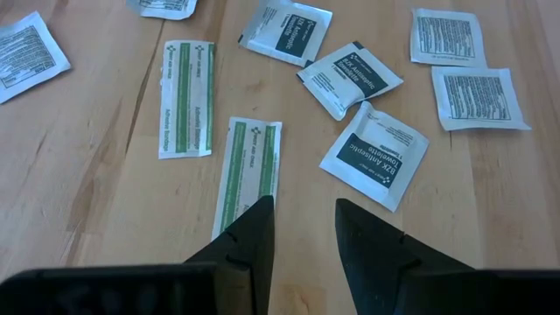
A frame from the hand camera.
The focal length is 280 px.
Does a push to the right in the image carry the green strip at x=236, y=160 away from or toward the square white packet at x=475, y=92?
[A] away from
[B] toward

B

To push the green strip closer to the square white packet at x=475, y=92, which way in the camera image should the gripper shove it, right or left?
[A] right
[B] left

A

